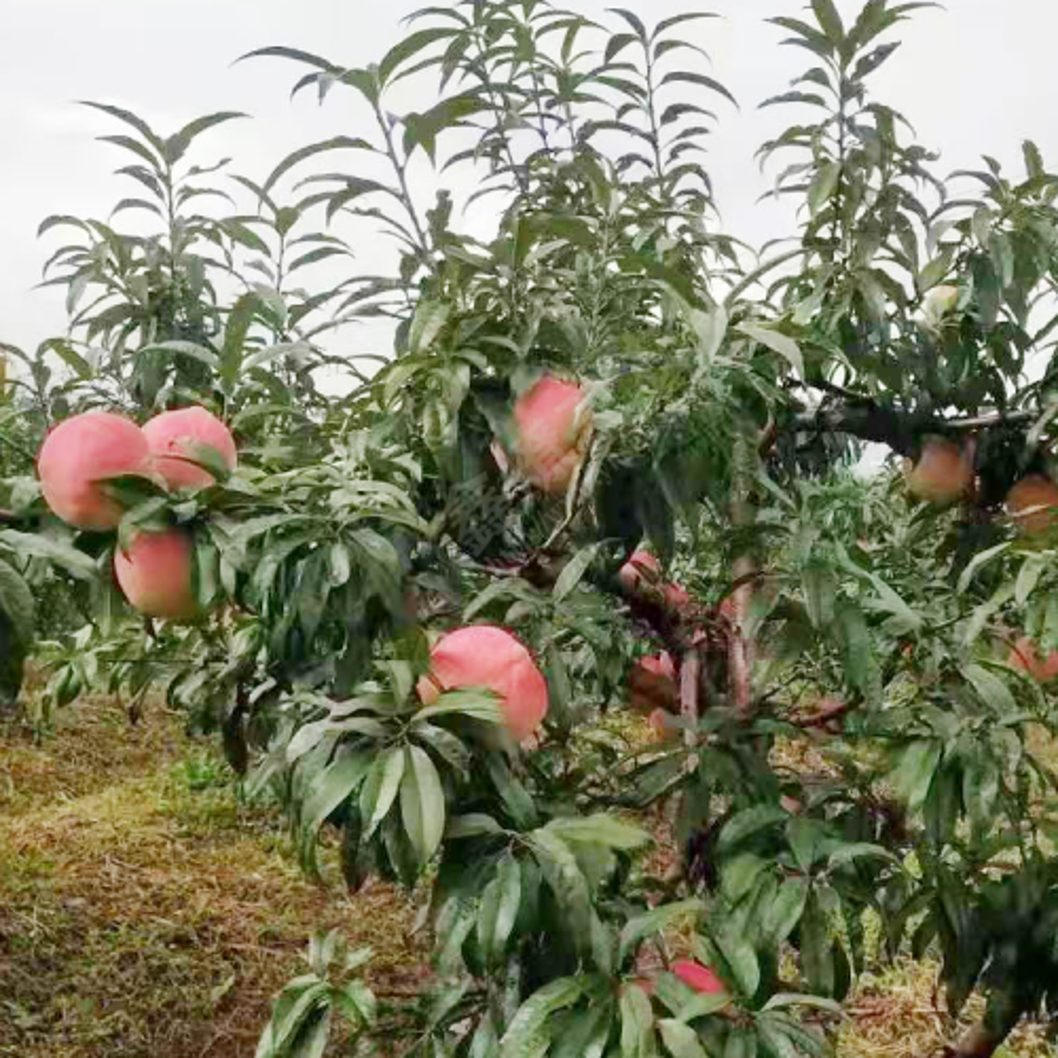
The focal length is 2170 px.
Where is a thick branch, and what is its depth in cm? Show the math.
Position in the image: (894, 424)
Edge pixels: (788, 422), (1031, 422)
Apparent size = 1031 - 788 = 243 px
Actual size ≈ 23.2 cm
Distance from the camera = focal length * actual size / apparent size = 2170 * 23.2 / 243 = 207.2 cm
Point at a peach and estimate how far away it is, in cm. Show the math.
Position in the image: (491, 673)
Edge pixels: (434, 646), (546, 705)
Apparent size = sqrt((546 - 434)^2 + (705 - 646)^2) = 127 px
Actual size ≈ 9.2 cm
Distance from the camera = focal length * actual size / apparent size = 2170 * 9.2 / 127 = 157.2 cm
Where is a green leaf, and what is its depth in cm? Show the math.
Position in the image: (422, 803)
Edge pixels: (415, 745), (424, 866)
Apparent size = sqrt((424 - 415)^2 + (866 - 745)^2) = 121 px
Actual size ≈ 7.9 cm
Distance from the camera = focal length * actual size / apparent size = 2170 * 7.9 / 121 = 141.7 cm
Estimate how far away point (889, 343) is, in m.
1.96
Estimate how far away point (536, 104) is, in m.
2.22
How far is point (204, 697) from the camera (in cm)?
214.6
